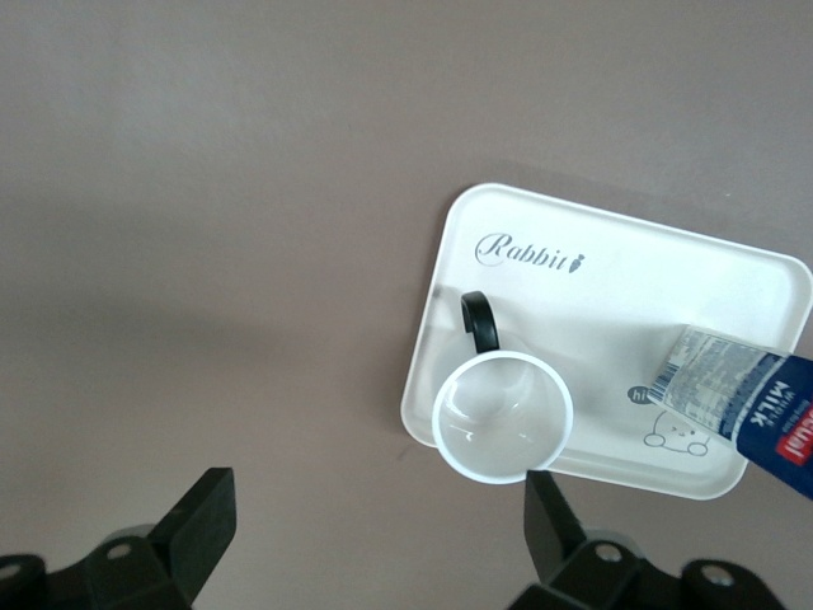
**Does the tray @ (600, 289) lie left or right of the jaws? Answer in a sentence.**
Relative to my fingers, the tray @ (600, 289) is on my right.

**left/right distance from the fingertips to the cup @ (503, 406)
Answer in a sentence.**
To line the gripper up with the cup @ (503, 406), it needs to move 9 cm to the right.

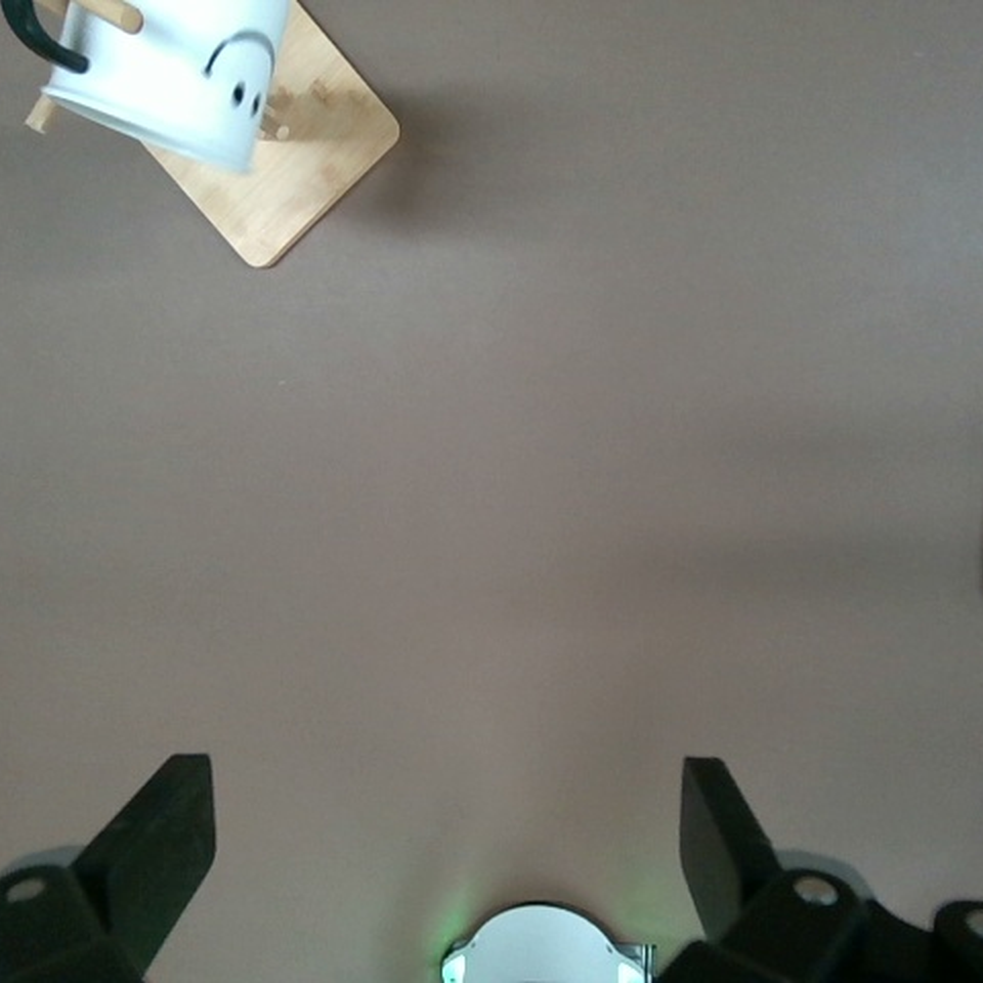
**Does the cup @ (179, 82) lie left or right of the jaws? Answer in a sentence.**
Relative to my fingers, the cup @ (179, 82) is on my left.

